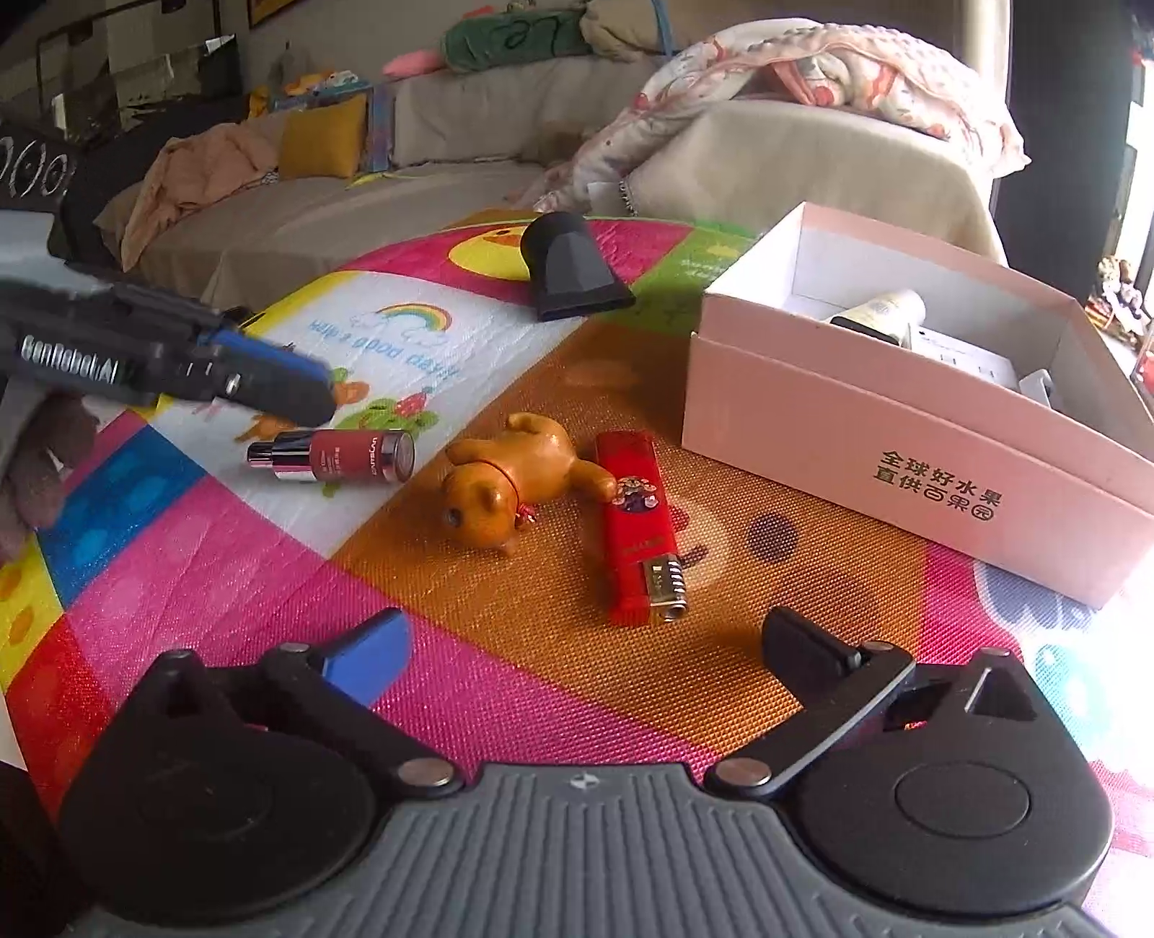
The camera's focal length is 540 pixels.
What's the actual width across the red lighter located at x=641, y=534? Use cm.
2.2 cm
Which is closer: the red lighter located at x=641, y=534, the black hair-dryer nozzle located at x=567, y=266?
the red lighter
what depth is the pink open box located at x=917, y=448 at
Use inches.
6.0 in
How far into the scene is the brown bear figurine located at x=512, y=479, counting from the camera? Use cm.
16.5 cm
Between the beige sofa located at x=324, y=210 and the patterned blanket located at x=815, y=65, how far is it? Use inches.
36.0 in
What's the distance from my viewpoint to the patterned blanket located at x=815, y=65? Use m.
0.334 m
